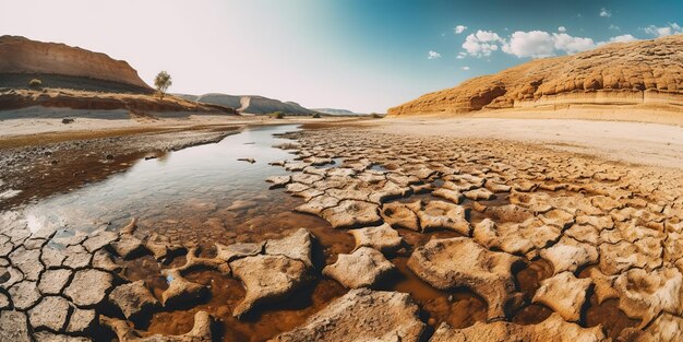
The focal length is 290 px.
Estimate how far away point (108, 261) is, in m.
2.656
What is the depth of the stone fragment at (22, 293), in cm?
218.0
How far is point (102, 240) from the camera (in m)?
3.074
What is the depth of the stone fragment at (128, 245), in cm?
297.2
